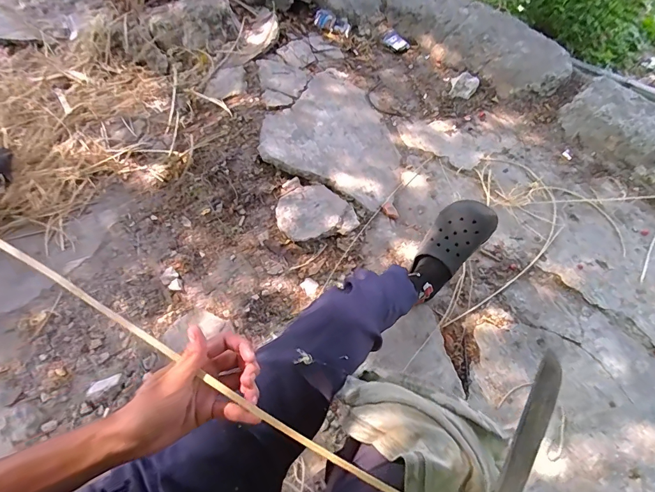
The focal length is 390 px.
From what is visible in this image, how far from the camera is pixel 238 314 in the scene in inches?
38.40

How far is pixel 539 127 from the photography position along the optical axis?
53.73 inches

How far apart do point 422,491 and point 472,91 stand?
1.413m

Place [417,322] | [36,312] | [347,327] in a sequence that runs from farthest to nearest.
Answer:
[36,312] → [417,322] → [347,327]

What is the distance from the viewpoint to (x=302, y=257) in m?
1.064

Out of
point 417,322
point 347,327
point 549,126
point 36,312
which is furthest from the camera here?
point 549,126

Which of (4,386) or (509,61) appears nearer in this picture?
(4,386)

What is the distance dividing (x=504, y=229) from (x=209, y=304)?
2.808 ft

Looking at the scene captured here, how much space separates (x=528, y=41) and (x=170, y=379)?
5.683ft

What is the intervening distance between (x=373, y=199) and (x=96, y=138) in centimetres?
101.9

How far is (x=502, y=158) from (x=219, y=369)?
3.899 feet

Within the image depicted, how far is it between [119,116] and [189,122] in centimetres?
29.2

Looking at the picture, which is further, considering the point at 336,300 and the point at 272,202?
the point at 272,202

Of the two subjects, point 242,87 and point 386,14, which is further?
point 386,14

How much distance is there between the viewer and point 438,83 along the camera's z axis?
1.507 meters

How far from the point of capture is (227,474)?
1.545 feet

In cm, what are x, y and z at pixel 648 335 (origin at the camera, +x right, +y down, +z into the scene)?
(79.0, 22.1, 95.5)

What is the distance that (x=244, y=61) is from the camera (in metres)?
1.488

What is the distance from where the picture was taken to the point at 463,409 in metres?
0.396

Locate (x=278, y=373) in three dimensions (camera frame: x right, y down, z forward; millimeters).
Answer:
(-61, 158, 481)

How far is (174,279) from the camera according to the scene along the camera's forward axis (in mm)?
1034

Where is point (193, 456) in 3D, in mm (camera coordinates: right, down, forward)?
(-159, 250, 460)

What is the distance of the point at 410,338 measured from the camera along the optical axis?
89.4 cm
